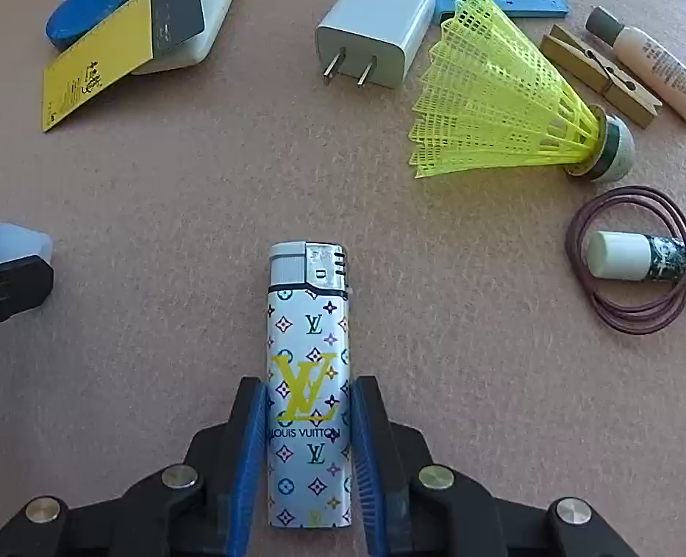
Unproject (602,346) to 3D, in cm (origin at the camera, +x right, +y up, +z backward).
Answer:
(8.6, -2.2, -13.1)

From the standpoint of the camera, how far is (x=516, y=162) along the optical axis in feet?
0.43

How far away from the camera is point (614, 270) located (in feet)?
0.42

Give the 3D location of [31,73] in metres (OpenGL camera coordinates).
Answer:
(-0.165, 0.112, -0.184)

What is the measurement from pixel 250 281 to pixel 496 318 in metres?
0.08

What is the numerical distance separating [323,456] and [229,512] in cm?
4.5

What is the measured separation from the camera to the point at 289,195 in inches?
5.96

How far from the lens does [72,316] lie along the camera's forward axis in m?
0.14

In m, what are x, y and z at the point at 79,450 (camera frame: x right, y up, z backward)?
(-0.086, -0.058, -0.125)

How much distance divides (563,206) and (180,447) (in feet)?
0.50

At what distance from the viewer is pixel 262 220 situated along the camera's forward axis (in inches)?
5.86

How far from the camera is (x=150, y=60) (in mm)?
152

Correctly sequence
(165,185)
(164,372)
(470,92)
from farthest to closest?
(165,185), (164,372), (470,92)

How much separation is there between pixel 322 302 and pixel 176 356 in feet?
0.17

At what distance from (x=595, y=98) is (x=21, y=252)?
0.24m

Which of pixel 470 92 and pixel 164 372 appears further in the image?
pixel 164 372

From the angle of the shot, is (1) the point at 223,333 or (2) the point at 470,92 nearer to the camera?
(2) the point at 470,92

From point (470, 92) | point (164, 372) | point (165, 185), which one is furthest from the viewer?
point (165, 185)

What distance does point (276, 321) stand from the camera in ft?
0.41

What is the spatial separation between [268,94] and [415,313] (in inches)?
4.01

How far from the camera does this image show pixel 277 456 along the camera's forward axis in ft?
0.36

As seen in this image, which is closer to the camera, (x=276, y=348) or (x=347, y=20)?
(x=276, y=348)

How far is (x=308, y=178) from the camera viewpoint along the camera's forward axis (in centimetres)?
15.3
